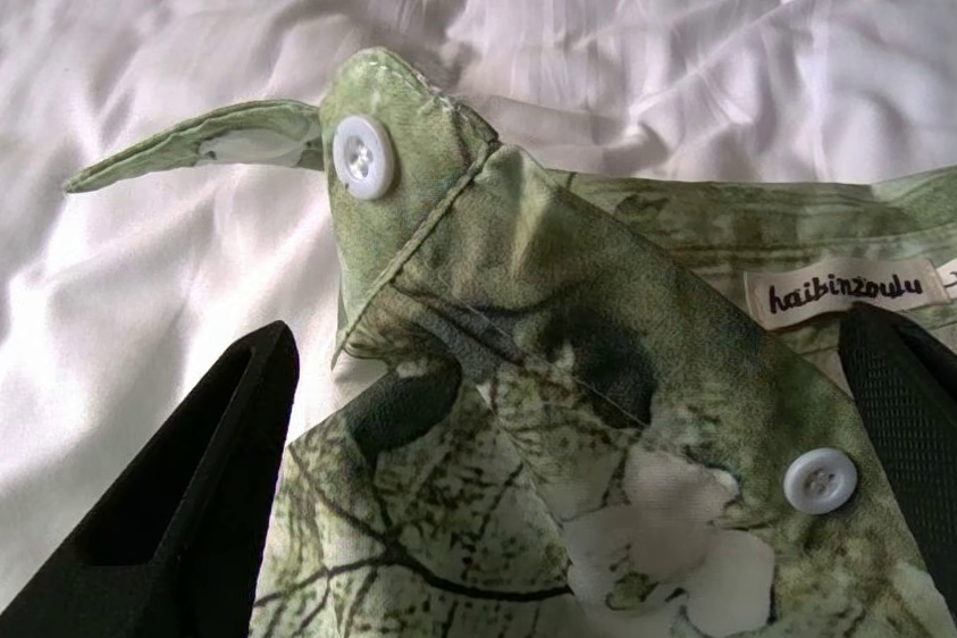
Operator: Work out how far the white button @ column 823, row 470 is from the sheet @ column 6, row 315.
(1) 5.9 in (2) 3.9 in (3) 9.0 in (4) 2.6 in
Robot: (3)
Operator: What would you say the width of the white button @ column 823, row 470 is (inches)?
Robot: 0.5 in
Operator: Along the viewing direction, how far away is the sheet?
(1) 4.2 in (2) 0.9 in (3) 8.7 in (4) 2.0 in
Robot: (3)
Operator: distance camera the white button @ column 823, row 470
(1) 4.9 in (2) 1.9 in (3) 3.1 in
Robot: (1)
